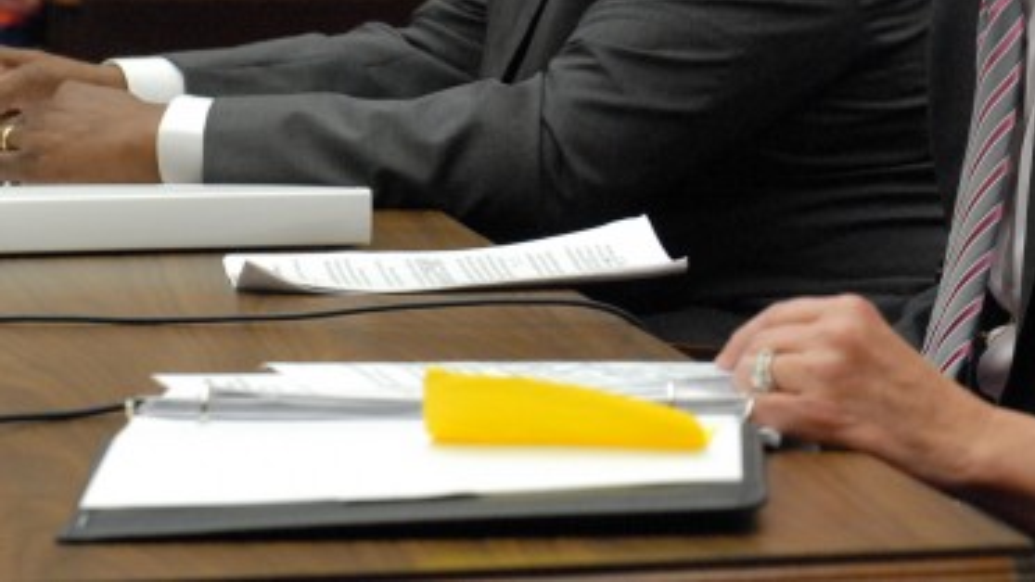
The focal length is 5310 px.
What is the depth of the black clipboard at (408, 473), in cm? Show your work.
Edges: (88, 482), (764, 473)
Physical size ≈ 33.3 cm
Size in the image = √((764 - 88)² + (482 - 473)²) = 676 px
Depth = focal length × physical size / size in the image = 5310 × 33.3 / 676 = 261.6 cm
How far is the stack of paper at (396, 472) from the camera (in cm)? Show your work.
Edges: (92, 468), (762, 442)
Physical size ≈ 34.7 cm
Size in the image = √((762 - 92)² + (468 - 442)²) = 671 px
Depth = focal length × physical size / size in the image = 5310 × 34.7 / 671 = 274.6 cm
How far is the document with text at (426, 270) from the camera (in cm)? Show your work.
Edges: (230, 285), (666, 247)
Physical size ≈ 36.2 cm
Size in the image = √((666 - 230)² + (285 - 247)²) = 438 px
Depth = focal length × physical size / size in the image = 5310 × 36.2 / 438 = 438.9 cm
